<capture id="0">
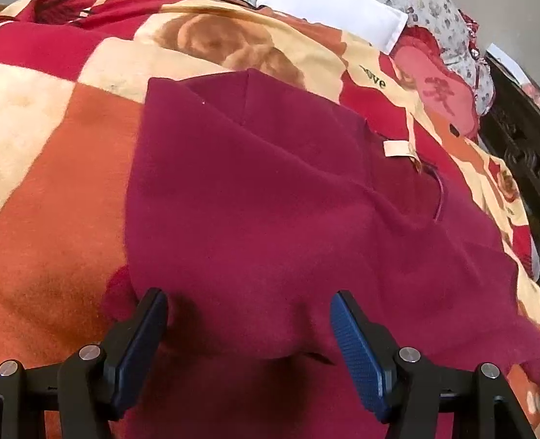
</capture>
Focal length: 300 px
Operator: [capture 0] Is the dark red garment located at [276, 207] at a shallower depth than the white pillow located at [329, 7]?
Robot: Yep.
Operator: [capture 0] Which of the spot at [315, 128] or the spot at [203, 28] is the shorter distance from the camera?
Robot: The spot at [315, 128].
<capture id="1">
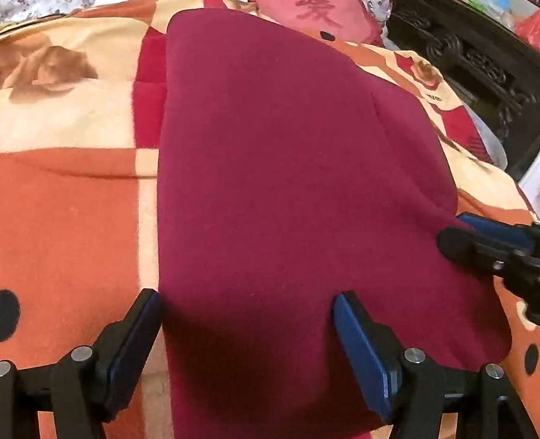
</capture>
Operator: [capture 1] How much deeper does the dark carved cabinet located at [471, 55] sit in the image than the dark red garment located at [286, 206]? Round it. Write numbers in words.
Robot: Sixty-three centimetres.
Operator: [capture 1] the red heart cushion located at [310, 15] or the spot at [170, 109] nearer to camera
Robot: The spot at [170, 109].
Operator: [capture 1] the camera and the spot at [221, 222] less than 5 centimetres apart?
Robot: Nope.
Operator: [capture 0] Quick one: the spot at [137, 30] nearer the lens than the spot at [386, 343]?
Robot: Nope.
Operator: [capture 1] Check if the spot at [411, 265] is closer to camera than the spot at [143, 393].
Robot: Nope.
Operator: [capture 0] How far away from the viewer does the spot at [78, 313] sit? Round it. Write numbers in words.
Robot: Twelve centimetres.
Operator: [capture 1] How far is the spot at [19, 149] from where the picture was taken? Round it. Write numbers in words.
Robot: Fifteen centimetres.
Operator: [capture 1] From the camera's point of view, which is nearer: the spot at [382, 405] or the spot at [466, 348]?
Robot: The spot at [382, 405].
